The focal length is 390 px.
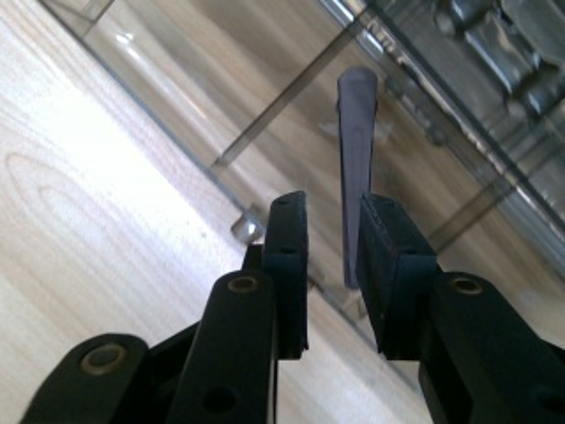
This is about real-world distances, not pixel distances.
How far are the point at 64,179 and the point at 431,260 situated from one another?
0.175m

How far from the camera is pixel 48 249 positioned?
0.189 metres

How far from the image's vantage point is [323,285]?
0.586 feet

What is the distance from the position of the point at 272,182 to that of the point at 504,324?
0.420 feet

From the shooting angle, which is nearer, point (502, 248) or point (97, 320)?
point (502, 248)

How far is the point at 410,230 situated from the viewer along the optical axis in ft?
0.263

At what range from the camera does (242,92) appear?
0.173 m

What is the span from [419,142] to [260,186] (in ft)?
0.243

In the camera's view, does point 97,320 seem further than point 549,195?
Yes

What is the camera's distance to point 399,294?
0.241 feet

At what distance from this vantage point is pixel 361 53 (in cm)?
16.7

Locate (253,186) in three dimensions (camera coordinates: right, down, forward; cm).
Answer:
(-1.3, -1.2, 17.7)

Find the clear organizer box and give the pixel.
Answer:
[495,115]

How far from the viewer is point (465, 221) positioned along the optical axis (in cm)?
16.9

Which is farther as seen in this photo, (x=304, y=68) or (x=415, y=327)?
(x=304, y=68)

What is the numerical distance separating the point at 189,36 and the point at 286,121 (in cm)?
5.7

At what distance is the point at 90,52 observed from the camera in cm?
17.8

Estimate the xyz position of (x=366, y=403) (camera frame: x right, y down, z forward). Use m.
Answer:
(0.041, 0.092, 0.182)
